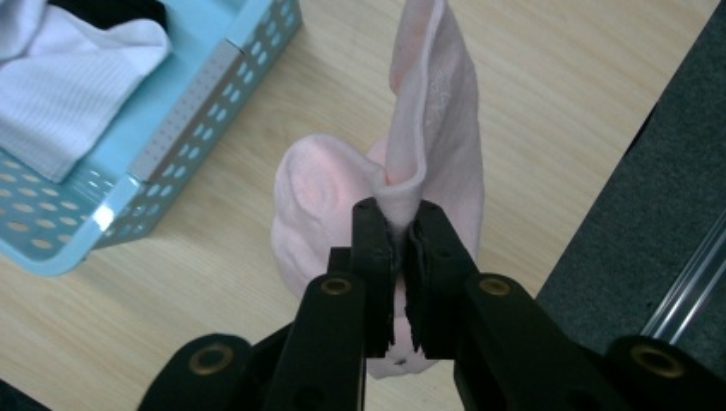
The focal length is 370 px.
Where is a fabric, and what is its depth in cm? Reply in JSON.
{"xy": [69, 81], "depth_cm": 23.3}
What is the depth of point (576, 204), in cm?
26.1
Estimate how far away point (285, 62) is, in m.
0.26
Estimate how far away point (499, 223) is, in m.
0.26
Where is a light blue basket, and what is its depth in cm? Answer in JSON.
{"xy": [235, 28], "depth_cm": 17.6}
